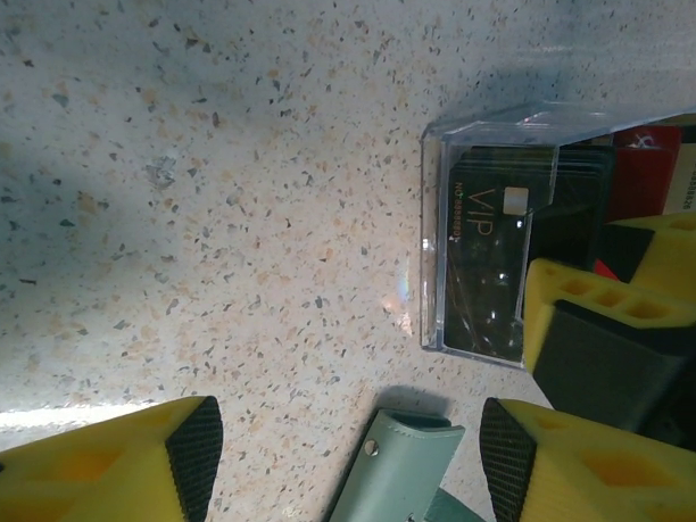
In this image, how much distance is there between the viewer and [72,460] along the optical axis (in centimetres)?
6.7

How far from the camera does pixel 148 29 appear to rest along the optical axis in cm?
9.9

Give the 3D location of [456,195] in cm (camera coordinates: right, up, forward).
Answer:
(4.4, 2.7, 17.8)

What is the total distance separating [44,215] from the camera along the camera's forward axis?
0.096 m

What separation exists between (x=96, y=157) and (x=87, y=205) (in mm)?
11

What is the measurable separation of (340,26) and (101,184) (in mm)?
83

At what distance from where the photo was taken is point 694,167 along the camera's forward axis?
188 mm

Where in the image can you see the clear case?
(432,258)

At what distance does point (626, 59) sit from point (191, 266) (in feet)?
1.016

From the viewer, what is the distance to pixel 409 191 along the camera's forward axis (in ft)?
0.581

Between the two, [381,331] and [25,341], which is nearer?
[25,341]

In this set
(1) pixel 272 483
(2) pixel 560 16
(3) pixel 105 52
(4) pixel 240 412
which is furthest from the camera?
(2) pixel 560 16

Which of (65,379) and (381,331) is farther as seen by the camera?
(381,331)

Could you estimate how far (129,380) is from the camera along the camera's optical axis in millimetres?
120

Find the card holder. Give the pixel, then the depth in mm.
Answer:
[396,480], 204 mm

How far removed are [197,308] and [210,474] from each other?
0.052 m

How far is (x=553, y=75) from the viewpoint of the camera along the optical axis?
0.229 meters

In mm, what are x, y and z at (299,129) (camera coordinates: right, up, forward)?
(-15, 40, 134)

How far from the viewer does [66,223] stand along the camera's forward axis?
0.099m
